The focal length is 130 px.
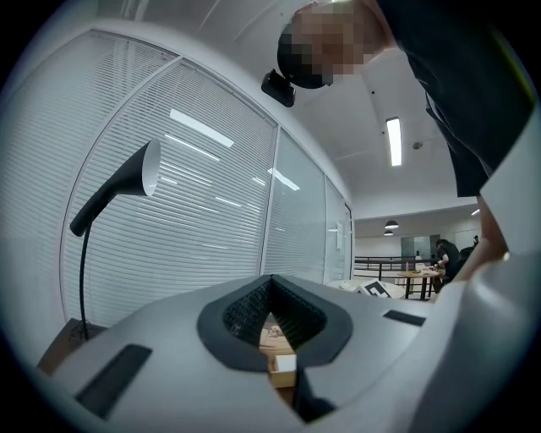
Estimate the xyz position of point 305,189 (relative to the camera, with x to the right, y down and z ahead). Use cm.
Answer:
(36.8, -27.3, 131.6)

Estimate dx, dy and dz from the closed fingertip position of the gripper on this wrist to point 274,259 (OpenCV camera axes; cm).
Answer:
(1.7, 26.9, 78.3)

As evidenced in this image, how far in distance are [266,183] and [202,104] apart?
69.4 centimetres

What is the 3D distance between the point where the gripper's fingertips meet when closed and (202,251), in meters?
0.584

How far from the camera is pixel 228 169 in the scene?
27.92 inches

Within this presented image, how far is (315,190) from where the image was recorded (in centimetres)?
149.6

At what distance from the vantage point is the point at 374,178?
3.088m

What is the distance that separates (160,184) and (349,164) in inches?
142.11

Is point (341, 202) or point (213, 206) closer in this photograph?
point (213, 206)

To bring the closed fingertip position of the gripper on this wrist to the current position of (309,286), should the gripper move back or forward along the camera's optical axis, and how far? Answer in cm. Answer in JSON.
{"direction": "back", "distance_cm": 2.4}

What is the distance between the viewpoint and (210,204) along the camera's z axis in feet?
2.040

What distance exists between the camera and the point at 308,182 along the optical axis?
1.393 m

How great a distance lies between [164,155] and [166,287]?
60.3 cm

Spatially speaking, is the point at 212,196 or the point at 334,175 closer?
the point at 212,196

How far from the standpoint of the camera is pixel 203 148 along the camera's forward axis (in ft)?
1.976

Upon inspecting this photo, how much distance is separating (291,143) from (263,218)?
0.906m

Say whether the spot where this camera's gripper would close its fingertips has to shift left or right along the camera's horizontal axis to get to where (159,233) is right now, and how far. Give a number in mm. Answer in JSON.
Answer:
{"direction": "left", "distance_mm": 480}

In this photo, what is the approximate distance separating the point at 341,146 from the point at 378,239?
3.916 metres

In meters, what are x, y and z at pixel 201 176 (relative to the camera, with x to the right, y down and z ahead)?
(-0.355, -0.197, 0.593)

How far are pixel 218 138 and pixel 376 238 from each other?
18.841ft

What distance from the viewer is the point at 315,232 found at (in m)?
1.387

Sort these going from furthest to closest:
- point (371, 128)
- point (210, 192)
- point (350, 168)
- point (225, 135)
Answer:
point (350, 168) → point (371, 128) → point (225, 135) → point (210, 192)

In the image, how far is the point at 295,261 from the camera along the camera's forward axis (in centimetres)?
107.0

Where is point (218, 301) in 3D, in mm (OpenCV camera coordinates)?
(-31, 52, 64)

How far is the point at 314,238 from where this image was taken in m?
1.365

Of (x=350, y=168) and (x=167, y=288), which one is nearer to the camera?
(x=167, y=288)

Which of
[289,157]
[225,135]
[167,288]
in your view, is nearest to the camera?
[167,288]
